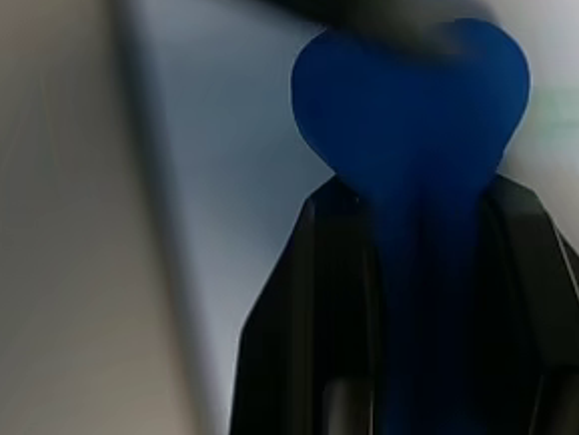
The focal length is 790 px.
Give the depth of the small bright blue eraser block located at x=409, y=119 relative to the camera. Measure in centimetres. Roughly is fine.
roughly 12 centimeters
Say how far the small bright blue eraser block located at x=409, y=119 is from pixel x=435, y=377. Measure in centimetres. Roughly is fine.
roughly 4 centimeters
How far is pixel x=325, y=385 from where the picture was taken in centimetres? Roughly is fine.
roughly 8 centimeters
